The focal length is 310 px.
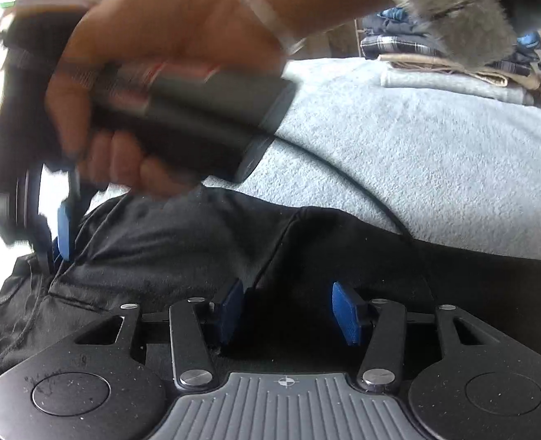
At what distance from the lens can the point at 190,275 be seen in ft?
0.544

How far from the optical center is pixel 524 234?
13.5cm

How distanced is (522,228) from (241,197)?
185mm

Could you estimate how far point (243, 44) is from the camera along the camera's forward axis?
0.088 m

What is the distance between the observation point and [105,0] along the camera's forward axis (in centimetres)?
8.0

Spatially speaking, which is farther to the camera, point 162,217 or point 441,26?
point 162,217

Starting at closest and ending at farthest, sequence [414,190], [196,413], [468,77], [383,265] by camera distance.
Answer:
[196,413] < [383,265] < [414,190] < [468,77]

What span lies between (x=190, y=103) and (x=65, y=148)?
62 mm

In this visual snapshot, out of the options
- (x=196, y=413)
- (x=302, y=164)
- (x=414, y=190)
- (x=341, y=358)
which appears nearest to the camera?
(x=196, y=413)

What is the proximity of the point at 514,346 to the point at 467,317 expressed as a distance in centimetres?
2.3

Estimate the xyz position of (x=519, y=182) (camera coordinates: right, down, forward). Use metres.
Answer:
(0.179, -0.027, 0.170)

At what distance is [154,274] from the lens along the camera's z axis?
17.2cm

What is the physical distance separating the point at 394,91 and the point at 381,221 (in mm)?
246

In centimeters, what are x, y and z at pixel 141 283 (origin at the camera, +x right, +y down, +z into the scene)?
(-7.7, 3.7, 16.9)

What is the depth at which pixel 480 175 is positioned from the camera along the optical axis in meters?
0.185

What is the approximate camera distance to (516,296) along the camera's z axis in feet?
0.347

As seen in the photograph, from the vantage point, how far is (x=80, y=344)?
6.8 centimetres

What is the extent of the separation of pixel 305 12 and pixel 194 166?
0.063 metres

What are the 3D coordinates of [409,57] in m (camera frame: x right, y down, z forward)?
(0.184, -0.217, 0.342)

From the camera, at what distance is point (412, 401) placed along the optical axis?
1.99 inches

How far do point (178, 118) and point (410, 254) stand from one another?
0.405 ft

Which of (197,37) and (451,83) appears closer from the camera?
(197,37)

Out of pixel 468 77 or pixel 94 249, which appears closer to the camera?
pixel 94 249
